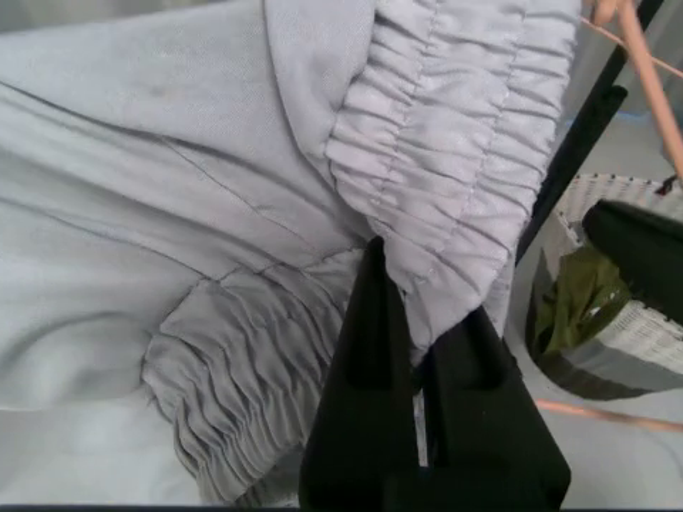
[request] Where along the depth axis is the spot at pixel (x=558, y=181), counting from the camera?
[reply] Approx. 761 millimetres
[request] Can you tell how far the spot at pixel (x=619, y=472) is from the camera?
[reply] Approx. 1047 millimetres
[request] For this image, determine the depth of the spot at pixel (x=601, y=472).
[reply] Approx. 1048 millimetres
